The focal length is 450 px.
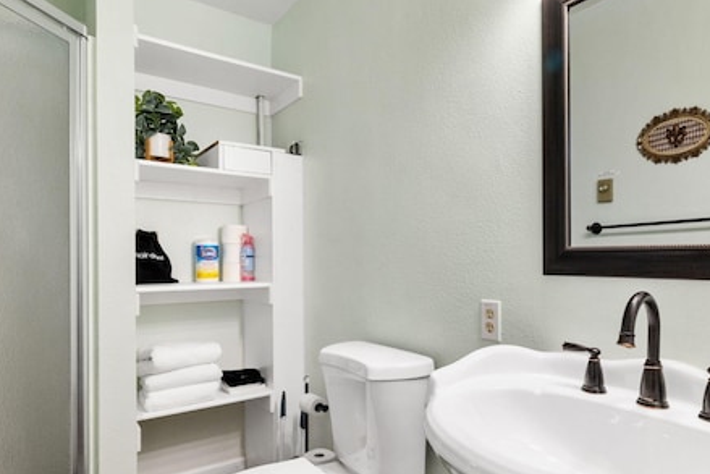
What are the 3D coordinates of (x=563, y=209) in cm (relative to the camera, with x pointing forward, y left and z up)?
(104, -49, 6)

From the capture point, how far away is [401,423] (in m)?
1.28

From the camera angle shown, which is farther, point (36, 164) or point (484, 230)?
point (36, 164)

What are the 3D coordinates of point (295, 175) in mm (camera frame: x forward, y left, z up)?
(2107, 264, 269)

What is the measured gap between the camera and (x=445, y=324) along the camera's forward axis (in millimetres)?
1346

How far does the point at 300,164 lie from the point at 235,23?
834 millimetres

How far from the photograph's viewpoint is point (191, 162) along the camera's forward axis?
205 cm

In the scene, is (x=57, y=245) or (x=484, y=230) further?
(x=57, y=245)

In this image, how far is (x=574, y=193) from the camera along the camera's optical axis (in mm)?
1029

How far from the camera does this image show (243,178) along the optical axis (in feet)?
6.75

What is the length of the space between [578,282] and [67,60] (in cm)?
174

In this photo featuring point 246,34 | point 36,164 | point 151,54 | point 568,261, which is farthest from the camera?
point 246,34

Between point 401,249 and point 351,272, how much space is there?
0.32 meters

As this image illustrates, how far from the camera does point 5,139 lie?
4.60ft

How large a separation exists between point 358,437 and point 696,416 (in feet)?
3.01

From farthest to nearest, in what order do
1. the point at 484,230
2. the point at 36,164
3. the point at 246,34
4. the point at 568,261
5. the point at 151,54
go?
the point at 246,34
the point at 151,54
the point at 36,164
the point at 484,230
the point at 568,261

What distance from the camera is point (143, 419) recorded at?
72.9 inches

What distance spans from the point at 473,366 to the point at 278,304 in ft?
3.88

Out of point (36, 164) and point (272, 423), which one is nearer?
point (36, 164)

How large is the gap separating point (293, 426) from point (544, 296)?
1374 mm

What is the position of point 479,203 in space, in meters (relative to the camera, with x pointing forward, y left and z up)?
(1.26, -0.35, 0.09)

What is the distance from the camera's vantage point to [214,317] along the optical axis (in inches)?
87.6

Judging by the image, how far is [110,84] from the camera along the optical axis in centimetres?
169
